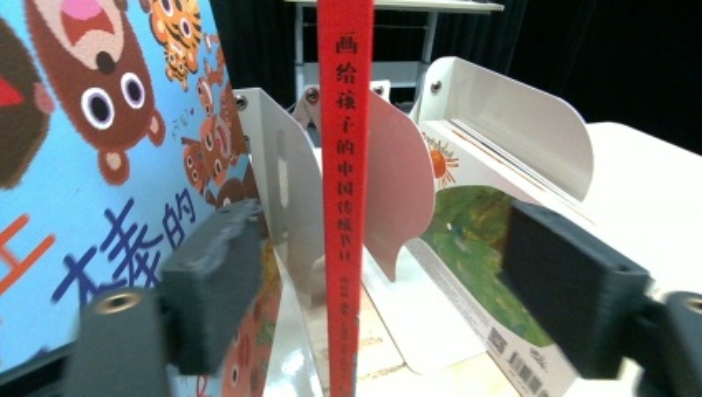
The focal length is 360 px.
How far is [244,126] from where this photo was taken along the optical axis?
236mm

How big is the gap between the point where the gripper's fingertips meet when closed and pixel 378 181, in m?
0.155

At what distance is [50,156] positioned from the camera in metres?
0.082

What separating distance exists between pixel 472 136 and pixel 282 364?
0.209m

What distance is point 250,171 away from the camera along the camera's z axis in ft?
0.754

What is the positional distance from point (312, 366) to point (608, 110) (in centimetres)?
166.3

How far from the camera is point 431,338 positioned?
26.4 centimetres

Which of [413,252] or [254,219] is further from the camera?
[413,252]

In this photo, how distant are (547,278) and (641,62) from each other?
1.676 metres

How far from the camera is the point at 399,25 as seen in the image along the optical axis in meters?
2.130

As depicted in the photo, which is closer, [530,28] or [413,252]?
[413,252]

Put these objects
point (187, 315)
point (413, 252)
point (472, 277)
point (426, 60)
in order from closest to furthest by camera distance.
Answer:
point (187, 315)
point (472, 277)
point (413, 252)
point (426, 60)

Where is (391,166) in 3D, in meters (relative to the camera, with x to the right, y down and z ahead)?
(0.029, -0.021, 0.244)

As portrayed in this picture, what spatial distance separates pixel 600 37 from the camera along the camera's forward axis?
1.424m

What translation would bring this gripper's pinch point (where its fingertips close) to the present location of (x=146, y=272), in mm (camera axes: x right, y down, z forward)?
(-76, 17, 2)

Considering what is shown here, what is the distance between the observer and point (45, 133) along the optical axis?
81mm

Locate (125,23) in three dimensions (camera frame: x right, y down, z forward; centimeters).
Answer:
(-7.0, -5.5, 11.2)

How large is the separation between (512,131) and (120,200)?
0.724 feet

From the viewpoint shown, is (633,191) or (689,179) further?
(689,179)

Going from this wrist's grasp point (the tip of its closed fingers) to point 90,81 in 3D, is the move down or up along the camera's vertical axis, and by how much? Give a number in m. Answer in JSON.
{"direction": "up", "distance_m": 0.038}

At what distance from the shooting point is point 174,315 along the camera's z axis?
0.206ft

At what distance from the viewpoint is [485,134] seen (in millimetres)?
257

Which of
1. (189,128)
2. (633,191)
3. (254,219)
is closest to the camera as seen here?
(254,219)

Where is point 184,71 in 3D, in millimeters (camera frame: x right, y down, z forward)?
(-69, -53, 149)

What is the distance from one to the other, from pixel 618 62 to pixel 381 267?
1589 mm

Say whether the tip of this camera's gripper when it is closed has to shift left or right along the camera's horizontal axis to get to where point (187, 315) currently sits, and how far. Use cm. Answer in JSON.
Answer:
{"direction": "left", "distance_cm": 3.9}

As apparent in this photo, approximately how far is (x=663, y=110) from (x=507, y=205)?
4.842 ft
